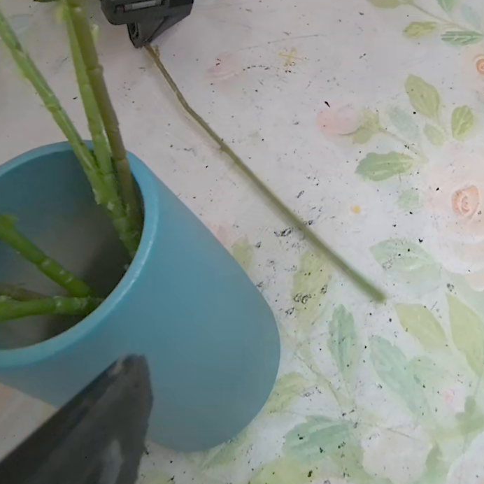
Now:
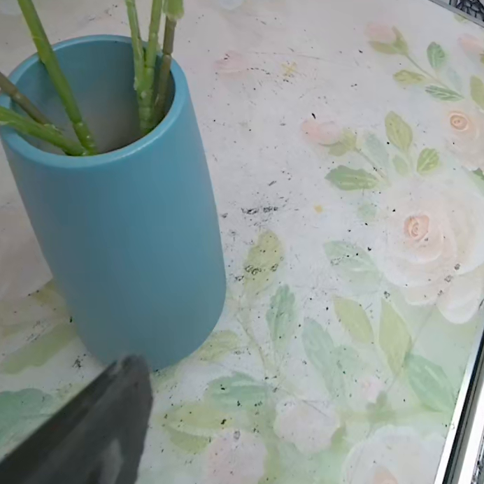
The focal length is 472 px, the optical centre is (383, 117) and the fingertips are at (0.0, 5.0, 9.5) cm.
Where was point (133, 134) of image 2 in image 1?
[118, 250]
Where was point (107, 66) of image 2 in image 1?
[54, 187]
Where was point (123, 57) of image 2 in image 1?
[70, 171]
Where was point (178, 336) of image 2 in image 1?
[243, 396]
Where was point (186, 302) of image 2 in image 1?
[241, 357]
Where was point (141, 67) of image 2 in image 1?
[96, 176]
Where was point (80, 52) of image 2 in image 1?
[14, 181]
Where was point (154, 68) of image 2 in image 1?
[113, 174]
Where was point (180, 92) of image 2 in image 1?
[149, 189]
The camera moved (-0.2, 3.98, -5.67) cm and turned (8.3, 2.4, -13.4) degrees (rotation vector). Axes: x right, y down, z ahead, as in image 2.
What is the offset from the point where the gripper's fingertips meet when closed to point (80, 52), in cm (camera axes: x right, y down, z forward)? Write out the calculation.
Match in image 1: (14, 181)
Lens distortion: small
Corrected for the turn = (14, 181) rotated by (-8.3, -2.4, 13.4) degrees = (-39, 160)
Disparity in x = -39 - 80 = -119 px
Pixels from centre = -39 - 383 = -422 px
Depth = (focal length · move right - pixels from centre · move ahead) / disparity = (472 · (-0.2) - (-422) · (-5.67)) / (-119) = (-94.4 - 2392.74) / (-119) = -2487.14 / (-119) = 20.9 cm
Right of the camera ≈ -13.4 cm
Down from the camera ≈ -2.7 cm
From the fingertips = (right, down, depth) - fingertips = (-13.4, -2.7, 20.9) - (0.0, 5.0, 9.5) = (-13.4, -7.7, 11.4) cm
Would the fingertips close on that exact spot? no
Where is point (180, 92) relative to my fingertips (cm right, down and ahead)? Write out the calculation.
Match in image 1: (149, 189)
Lens distortion: small
Corrected for the turn = (149, 189) rotated by (-8.3, -2.4, 13.4) degrees = (99, 201)
Disparity in y = 201 - 92 = 109 px
Pixels from centre = 201 - 117 = 84 px
Depth = (focal length · move down - pixels from centre · move ahead) / disparity = (472 · 3.98 - 84 · (-5.67)) / 109 = (1878.56 - (-476.28)) / 109 = 2354.84 / 109 = 21.6 cm
Right of the camera = (x - centre x) · depth / focal length = (180 - 383) · 21.6 / 472 = -9.3 cm
Down from the camera = (y - centre y) · depth / focal length = (92 - 117) · 21.6 / 472 = -1.1 cm
From the fingertips = (right, down, depth) - fingertips = (-9.3, -1.1, 21.6) - (0.0, 5.0, 9.5) = (-9.3, -6.1, 12.1) cm
Would the fingertips close on that exact spot? no
